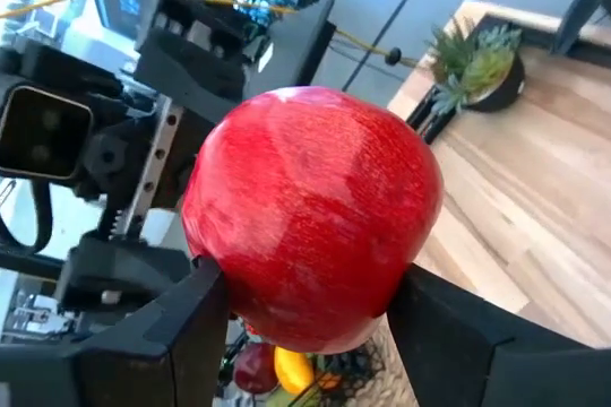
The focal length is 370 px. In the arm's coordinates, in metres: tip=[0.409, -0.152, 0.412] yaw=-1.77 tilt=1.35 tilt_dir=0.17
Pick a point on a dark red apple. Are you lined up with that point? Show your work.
Dark red apple: pixel (312, 202)
Spot straight below the gripper: (310, 268)
Gap right in the picture ≈ 0.025 m
Gap up in the picture ≈ -0.003 m
Picture right, in the arm's axes = (cos(yaw), sin(yaw)) = (cos(-1.77), sin(-1.77)) = (-0.198, -0.980)
Picture up, in the arm's axes = (-sin(yaw), cos(yaw)) = (0.980, -0.198)
Move = gap right * picture right + gap up * picture up = 0.025 * (-0.198, -0.980) + (-0.003) * (0.980, -0.198) = (-0.008, -0.024) m
Target = tip + move = (0.409, -0.152) + (-0.008, -0.024) = (0.401, -0.176) m
Length of the move = sqrt((-0.008)^2 + (-0.024)^2) = 0.025 m
Lined up (within 0.02 m)? 0.025 >= 0.02, so no
